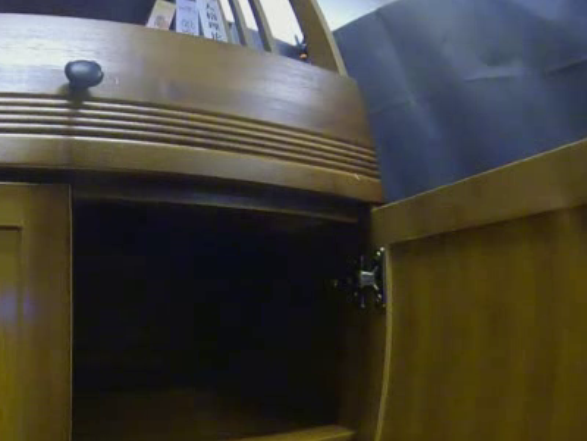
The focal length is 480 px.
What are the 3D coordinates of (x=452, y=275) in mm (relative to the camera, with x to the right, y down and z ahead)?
(128, 38, 353)

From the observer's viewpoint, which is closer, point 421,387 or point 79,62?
point 79,62

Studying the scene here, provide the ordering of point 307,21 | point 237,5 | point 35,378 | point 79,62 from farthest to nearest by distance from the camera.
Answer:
point 237,5 → point 307,21 → point 79,62 → point 35,378

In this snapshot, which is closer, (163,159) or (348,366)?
(163,159)

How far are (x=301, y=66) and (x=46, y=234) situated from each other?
282 mm

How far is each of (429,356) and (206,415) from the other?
0.712ft

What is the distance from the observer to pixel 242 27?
607 millimetres

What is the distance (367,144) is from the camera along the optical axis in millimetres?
424

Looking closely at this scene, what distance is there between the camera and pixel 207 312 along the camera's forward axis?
662mm

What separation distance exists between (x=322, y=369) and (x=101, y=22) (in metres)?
0.38

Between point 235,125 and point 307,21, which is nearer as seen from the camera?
point 235,125

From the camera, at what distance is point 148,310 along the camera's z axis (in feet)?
1.97

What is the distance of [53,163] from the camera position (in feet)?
0.83

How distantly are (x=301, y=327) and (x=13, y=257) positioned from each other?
0.30m

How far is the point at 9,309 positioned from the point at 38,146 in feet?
0.38

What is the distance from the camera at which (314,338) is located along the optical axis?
1.467 feet

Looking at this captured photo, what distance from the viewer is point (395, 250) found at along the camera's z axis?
0.39m

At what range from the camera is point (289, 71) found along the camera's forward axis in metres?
0.40

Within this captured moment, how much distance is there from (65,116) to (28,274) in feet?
0.38

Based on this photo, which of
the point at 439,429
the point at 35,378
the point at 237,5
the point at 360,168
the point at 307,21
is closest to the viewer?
the point at 35,378

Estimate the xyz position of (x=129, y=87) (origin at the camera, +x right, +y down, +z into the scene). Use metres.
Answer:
(-0.101, -0.106, 0.301)

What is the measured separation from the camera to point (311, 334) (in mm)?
451

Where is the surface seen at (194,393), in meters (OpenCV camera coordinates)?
(-0.105, 0.222, 0.497)
